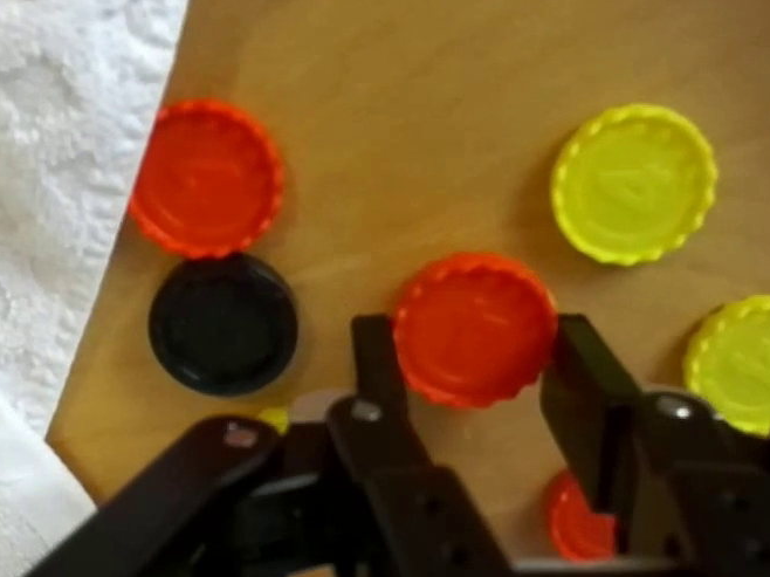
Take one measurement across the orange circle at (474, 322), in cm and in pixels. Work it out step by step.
Real size ≈ 3.3 cm
Opposite edges: (474, 253), (474, 407)
Size in the image = 407 - 253 = 154 px
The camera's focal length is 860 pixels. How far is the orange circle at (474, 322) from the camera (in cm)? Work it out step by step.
Depth = focal length × real size / size in the image = 860 × 3.3 / 154 = 18.4 cm
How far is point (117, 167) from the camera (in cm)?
15.9
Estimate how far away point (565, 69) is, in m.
0.165
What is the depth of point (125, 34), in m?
0.145
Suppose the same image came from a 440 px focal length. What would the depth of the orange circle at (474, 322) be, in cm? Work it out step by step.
Depth = focal length × real size / size in the image = 440 × 3.3 / 154 = 9.4 cm
